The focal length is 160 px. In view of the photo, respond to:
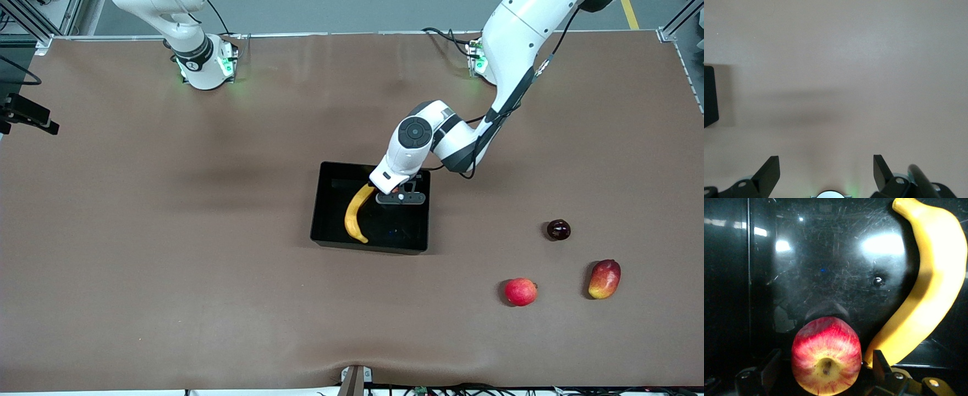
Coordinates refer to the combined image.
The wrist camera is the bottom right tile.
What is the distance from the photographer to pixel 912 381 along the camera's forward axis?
0.107 m

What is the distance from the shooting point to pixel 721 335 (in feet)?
0.480

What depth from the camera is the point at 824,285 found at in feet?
0.616

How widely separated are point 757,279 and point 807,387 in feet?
0.421

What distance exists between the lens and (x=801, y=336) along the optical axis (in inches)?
5.64

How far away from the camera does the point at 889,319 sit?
189mm

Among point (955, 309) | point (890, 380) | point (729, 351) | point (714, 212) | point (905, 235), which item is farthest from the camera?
point (955, 309)

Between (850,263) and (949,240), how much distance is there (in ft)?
0.322

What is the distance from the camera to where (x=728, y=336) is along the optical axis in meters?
0.156

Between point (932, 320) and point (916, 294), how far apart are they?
0.030 m

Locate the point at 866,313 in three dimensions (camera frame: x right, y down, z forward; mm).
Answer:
(36, 18, 197)

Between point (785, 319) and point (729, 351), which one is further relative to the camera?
point (785, 319)

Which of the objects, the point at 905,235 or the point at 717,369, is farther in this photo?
the point at 905,235

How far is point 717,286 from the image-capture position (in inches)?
5.35

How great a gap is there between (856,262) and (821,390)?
135 mm

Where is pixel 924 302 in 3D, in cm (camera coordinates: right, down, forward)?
(8.7, 0.4, 15.9)

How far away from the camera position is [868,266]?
0.186m

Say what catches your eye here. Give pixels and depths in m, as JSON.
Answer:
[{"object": "apple", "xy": [826, 356], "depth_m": 0.135}]
